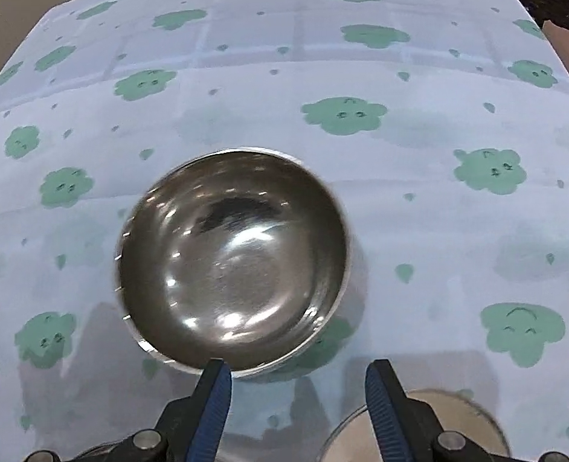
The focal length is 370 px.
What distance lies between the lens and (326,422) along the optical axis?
7.67 inches

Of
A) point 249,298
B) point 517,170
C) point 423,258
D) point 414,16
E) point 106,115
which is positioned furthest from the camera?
point 414,16

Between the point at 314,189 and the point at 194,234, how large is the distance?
0.08 m

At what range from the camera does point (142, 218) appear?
20.7cm

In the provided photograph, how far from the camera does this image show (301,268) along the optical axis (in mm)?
199

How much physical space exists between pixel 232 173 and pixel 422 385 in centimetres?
17.1

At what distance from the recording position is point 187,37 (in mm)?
368

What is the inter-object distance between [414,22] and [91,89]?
0.36 metres

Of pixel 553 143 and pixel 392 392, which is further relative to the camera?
pixel 553 143

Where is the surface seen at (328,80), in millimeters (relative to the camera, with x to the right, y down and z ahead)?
(38, -136, 313)

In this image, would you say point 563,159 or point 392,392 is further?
point 563,159

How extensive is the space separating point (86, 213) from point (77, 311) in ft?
0.27

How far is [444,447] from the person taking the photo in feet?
0.22

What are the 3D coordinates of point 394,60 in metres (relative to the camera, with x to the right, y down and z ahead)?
(0.103, -0.167, 0.320)

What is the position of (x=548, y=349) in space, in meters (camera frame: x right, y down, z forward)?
(0.179, 0.075, 0.195)

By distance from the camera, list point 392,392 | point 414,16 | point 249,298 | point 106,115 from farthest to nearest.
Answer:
point 414,16, point 106,115, point 249,298, point 392,392

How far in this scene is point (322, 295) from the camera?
7.34 inches

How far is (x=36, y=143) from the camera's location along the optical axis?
0.33 m

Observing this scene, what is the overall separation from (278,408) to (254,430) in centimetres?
2.0

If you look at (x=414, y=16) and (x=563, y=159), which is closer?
(x=563, y=159)

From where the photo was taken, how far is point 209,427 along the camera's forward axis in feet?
0.27

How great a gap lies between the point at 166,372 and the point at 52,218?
17.4 cm

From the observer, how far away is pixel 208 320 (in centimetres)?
19.9
